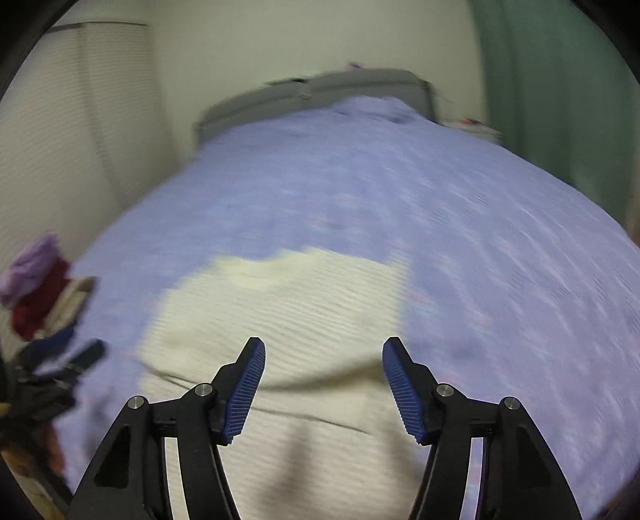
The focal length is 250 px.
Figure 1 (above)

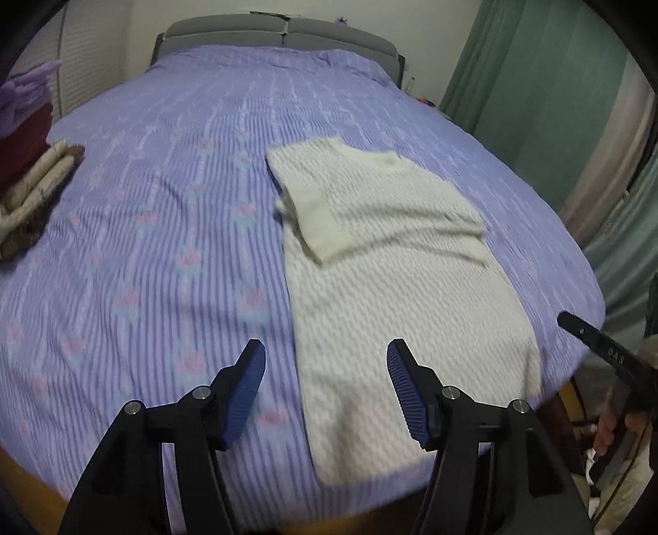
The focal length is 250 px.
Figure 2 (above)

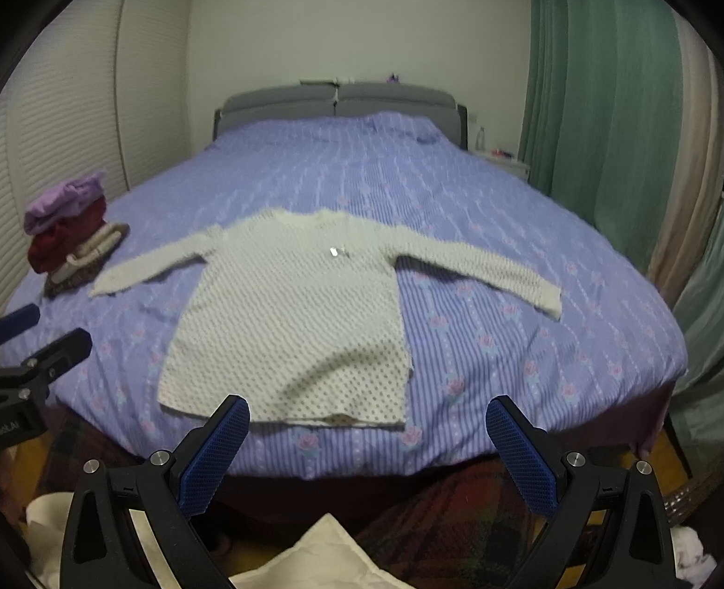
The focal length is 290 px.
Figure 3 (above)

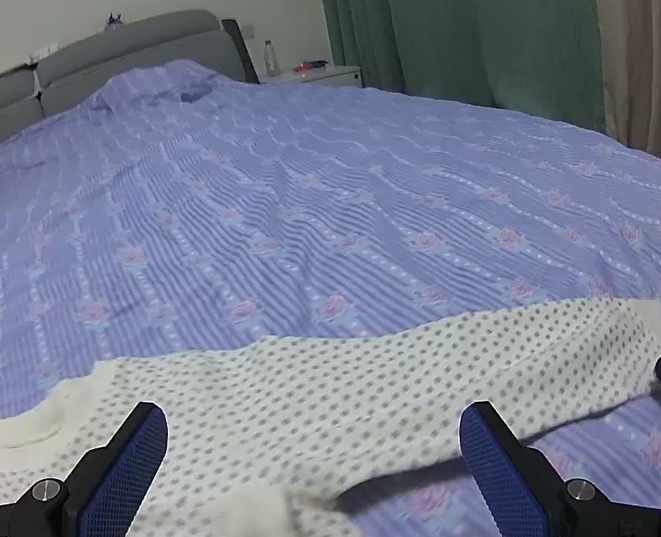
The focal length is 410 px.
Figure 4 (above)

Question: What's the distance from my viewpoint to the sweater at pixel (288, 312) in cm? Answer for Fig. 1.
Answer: 23.8

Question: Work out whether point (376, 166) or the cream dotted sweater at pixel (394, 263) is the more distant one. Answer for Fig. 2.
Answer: point (376, 166)

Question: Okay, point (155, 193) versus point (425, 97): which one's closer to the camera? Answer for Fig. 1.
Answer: point (155, 193)

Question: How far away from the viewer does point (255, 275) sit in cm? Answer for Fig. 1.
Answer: 28.6

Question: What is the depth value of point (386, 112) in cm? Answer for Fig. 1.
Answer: 104.0

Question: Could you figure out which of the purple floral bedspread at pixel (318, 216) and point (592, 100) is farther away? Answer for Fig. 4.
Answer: point (592, 100)

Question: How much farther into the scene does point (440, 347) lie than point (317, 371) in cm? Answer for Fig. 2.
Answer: 3.0

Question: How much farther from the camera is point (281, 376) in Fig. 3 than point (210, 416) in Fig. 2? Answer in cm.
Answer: 20.7

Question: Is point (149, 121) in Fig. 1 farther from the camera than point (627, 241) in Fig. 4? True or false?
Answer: True.

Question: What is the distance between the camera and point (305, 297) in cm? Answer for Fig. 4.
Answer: 28.1

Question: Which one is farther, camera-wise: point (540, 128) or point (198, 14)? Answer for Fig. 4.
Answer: point (198, 14)

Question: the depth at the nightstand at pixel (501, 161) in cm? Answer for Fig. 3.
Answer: 190.2

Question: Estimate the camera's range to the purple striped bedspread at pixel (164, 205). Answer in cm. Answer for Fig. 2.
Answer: 20.0

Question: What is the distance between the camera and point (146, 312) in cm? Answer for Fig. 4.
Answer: 28.5

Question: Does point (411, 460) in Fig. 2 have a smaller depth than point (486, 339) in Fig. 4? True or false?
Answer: True.

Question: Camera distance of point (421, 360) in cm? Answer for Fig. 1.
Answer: 18.7

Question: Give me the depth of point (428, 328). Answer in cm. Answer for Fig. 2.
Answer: 19.8

